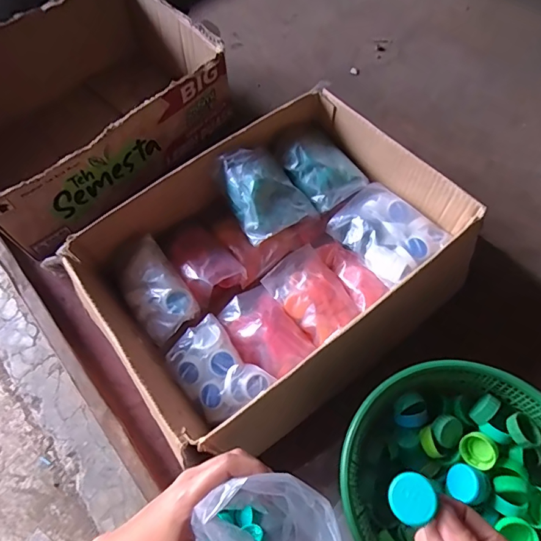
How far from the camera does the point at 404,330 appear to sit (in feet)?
1.559

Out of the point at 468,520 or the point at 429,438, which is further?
the point at 429,438

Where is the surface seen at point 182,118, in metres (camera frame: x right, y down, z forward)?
(-0.121, -0.208, 0.587)

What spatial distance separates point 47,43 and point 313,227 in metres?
0.497

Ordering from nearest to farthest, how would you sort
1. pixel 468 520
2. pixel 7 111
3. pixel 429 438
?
pixel 468 520
pixel 429 438
pixel 7 111

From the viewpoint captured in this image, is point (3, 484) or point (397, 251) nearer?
point (397, 251)

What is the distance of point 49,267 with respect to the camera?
462mm

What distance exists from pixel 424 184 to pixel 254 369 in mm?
272

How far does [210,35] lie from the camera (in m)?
0.584

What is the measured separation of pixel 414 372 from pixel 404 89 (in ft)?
1.577

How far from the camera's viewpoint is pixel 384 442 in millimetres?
414

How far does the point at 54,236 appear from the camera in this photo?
22.11 inches

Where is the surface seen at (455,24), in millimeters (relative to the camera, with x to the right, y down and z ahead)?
(316, -420, 731)

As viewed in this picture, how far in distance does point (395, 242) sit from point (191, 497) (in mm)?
317

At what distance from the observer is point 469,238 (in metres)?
0.426

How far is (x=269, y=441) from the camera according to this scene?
442 mm

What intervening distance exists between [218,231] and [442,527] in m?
0.377

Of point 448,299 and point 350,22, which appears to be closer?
point 448,299

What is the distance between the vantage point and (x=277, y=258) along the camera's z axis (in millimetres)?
509

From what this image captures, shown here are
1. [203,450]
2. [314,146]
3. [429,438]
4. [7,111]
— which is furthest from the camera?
[7,111]

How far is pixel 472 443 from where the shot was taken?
15.47 inches

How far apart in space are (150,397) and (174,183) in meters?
0.240

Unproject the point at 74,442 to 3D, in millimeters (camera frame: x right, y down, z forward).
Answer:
(-534, 469, 1163)
